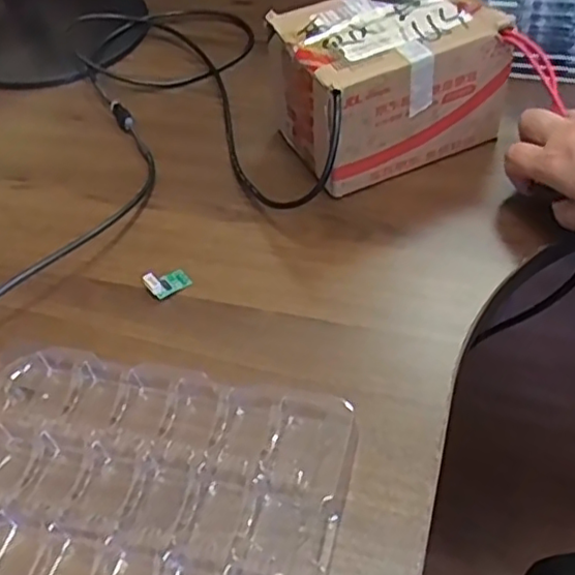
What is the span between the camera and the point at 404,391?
38.2 cm

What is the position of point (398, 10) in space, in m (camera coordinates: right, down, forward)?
(0.077, -0.193, 0.470)

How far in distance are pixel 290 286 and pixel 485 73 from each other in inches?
7.87

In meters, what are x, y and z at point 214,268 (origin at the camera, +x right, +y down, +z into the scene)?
(-0.049, -0.013, 0.457)

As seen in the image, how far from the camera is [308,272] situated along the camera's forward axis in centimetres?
44.1

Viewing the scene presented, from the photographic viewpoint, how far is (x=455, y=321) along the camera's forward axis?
41.1 cm

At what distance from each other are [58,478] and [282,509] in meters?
0.12

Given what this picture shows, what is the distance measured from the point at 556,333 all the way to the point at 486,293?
0.91m

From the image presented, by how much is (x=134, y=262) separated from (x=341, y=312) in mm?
150

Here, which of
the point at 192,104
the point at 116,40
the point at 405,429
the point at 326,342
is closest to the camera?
the point at 405,429

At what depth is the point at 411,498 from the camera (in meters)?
0.34

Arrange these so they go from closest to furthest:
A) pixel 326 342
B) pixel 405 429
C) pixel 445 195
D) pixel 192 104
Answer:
pixel 405 429 → pixel 326 342 → pixel 445 195 → pixel 192 104

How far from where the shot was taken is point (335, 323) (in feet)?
1.37

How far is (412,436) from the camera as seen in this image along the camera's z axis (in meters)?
0.36

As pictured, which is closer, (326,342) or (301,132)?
(326,342)

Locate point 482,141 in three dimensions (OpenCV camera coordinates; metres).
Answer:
(0.145, -0.109, 0.501)

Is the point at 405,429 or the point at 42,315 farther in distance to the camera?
the point at 42,315

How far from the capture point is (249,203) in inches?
19.40

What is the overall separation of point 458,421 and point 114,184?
0.82 meters

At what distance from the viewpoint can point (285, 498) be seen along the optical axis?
1.117 ft

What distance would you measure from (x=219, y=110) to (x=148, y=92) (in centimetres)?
6.9

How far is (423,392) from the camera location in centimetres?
37.9
